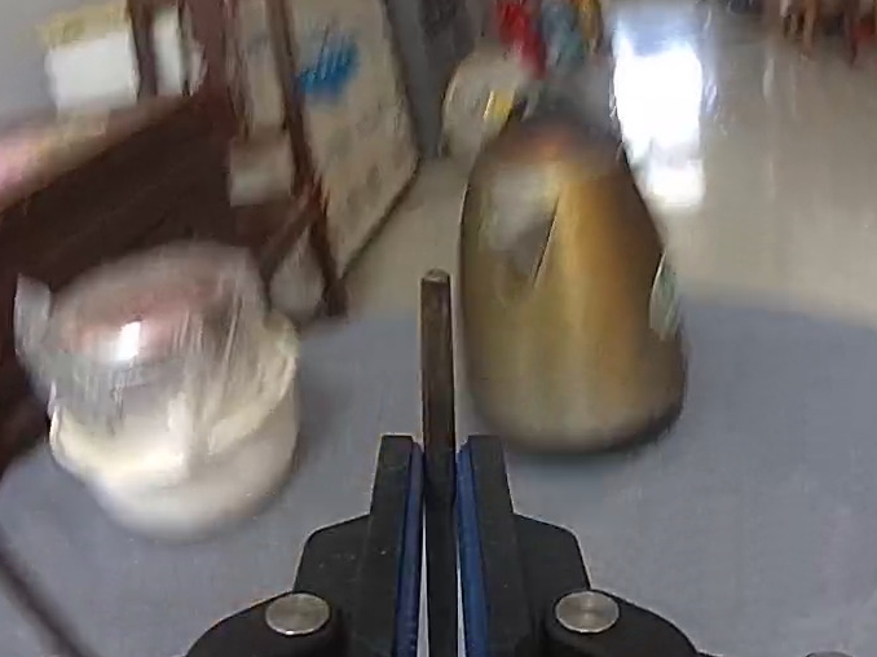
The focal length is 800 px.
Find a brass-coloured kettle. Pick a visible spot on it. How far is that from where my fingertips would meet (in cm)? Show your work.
Where the fingertips would meet: at (435, 467), depth ≈ 12.9 cm
Brass-coloured kettle: at (571, 318), depth ≈ 46.6 cm
Ahead = object depth - fingertip depth = 46.6 - 12.9 = 33.7 cm
Right of the fingertips ≈ 8.3 cm
Down from the fingertips ≈ 0.5 cm
Total distance = √(ahead² + right² + down²) = √(33.7² + 8.3² + 0.5²) = 34.7 cm
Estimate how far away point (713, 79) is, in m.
3.322
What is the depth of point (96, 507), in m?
0.534
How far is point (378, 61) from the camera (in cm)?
249.3
